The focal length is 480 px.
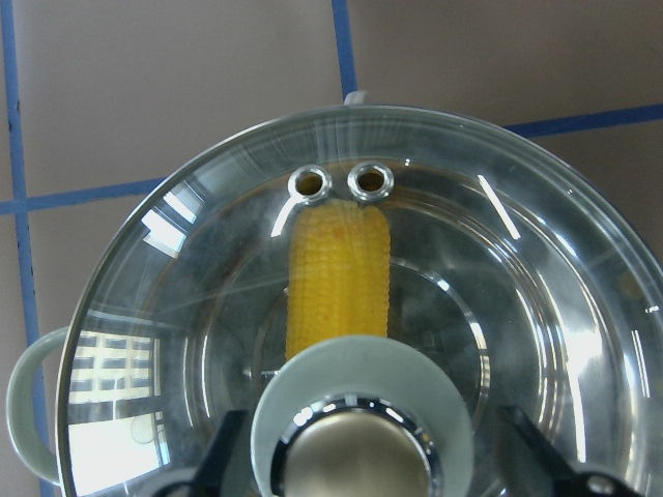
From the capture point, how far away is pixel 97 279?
190mm

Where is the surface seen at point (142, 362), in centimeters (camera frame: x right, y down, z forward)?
(-8.6, 5.2, 21.2)

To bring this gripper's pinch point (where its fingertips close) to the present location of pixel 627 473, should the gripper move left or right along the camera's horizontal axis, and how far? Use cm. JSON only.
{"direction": "right", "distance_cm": 10.0}

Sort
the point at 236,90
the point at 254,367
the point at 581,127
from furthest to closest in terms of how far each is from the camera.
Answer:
1. the point at 236,90
2. the point at 581,127
3. the point at 254,367

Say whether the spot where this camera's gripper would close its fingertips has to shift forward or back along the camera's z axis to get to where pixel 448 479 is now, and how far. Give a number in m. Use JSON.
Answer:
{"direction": "back", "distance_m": 0.026}

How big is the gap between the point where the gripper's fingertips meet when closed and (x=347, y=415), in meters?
0.042

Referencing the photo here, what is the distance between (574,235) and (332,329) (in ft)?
0.363

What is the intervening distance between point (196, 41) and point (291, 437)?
0.300 metres

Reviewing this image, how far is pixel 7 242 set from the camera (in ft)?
1.128

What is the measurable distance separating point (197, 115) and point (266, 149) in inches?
6.41

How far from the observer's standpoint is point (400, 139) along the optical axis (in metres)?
0.195

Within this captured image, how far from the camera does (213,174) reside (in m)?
0.194

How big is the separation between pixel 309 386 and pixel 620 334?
127 millimetres

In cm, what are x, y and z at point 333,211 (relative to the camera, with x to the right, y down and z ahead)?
(-0.2, -1.6, 22.4)

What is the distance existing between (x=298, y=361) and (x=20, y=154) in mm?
313

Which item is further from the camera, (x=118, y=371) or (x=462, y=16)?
(x=462, y=16)

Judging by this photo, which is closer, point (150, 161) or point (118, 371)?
point (118, 371)

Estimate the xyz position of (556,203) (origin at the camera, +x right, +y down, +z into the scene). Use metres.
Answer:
(0.085, -0.016, 0.185)

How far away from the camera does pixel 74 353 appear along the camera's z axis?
0.189 m

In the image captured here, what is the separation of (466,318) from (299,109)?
0.585 feet

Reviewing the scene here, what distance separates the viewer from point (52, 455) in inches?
8.32

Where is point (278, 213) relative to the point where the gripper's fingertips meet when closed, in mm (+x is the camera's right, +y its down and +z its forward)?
(-39, -75, 63)

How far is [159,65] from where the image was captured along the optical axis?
0.339 metres

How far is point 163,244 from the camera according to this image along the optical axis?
0.659ft

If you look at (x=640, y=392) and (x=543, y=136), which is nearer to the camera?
(x=640, y=392)

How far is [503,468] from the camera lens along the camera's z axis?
0.462 ft

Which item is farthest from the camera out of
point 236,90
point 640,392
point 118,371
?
point 236,90
